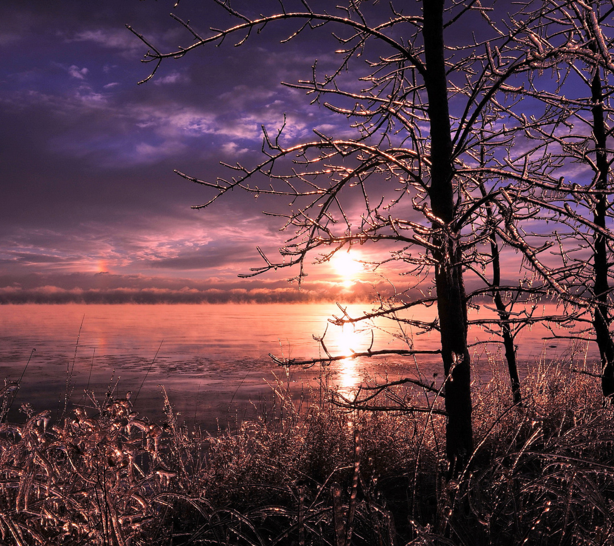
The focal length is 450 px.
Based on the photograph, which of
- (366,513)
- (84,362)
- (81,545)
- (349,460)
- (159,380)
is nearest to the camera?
(81,545)

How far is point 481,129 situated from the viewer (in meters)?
4.44

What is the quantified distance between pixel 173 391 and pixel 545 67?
11994mm

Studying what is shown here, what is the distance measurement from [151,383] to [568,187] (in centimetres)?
1388

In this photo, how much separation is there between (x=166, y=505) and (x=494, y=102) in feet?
17.5

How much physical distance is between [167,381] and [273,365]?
11.4 feet

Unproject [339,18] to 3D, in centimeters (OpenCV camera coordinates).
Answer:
(28, -219, 383)

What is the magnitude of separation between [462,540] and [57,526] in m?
2.23

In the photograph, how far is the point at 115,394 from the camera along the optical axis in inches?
201

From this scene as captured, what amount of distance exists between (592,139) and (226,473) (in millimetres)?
6340

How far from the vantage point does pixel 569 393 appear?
735cm

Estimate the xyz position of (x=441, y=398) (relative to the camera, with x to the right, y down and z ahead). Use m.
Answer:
(1.77, 1.65, 5.85)

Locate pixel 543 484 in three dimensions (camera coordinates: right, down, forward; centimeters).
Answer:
(135, 121, 255)

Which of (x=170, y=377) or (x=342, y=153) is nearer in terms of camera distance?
(x=342, y=153)

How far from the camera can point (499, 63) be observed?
14.1 ft

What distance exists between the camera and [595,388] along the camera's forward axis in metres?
8.45

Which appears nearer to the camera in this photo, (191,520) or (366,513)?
(366,513)

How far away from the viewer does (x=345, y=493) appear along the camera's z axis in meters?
3.92

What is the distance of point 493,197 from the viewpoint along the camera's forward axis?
11.8 feet

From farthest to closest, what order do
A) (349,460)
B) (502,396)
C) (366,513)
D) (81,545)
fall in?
(502,396) → (349,460) → (366,513) → (81,545)

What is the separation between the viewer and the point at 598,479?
12.6ft

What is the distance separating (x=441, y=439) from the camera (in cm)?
567

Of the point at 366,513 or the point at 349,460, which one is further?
the point at 349,460
